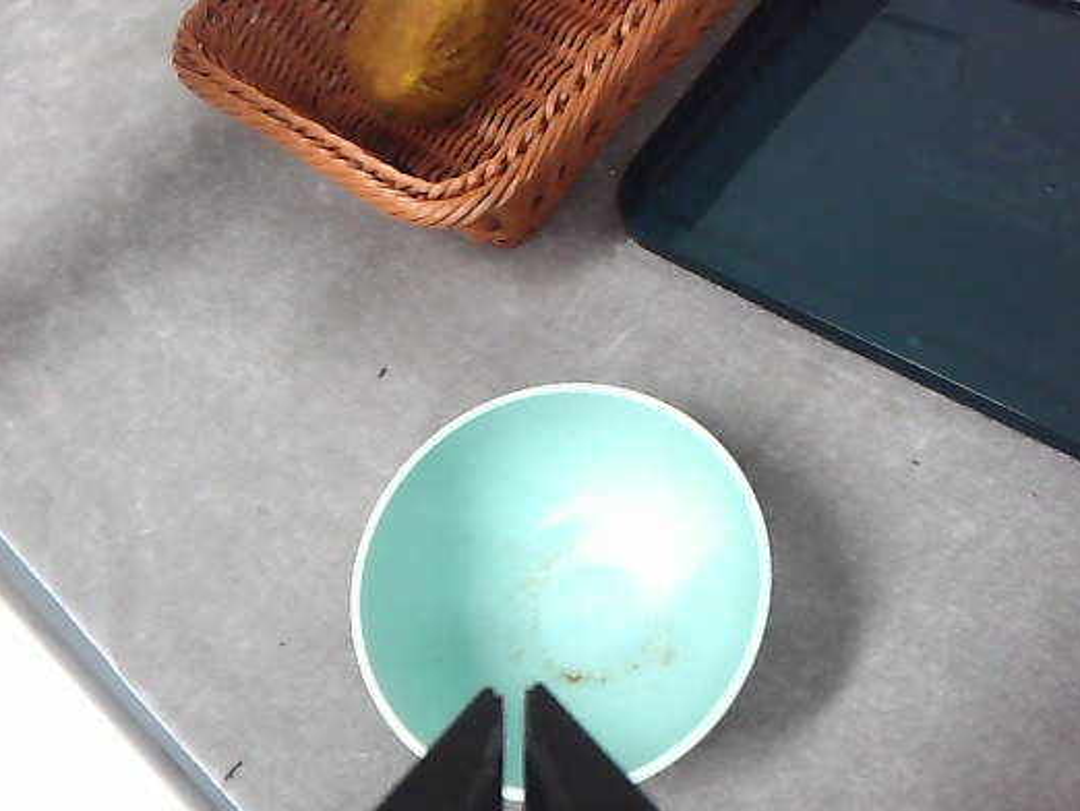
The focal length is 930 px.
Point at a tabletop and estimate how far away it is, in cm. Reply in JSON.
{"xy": [139, 414], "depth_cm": 40.2}
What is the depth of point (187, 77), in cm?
38.6
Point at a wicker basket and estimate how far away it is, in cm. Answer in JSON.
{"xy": [512, 143], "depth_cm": 31.4}
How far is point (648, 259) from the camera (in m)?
0.35
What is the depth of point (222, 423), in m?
0.39
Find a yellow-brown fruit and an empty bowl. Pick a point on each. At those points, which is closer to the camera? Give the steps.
Yellow-brown fruit: pixel (427, 50), depth ≈ 36.3 cm
Empty bowl: pixel (561, 574), depth ≈ 31.6 cm
Depths: 31.6 < 36.3
Closer to the camera: empty bowl
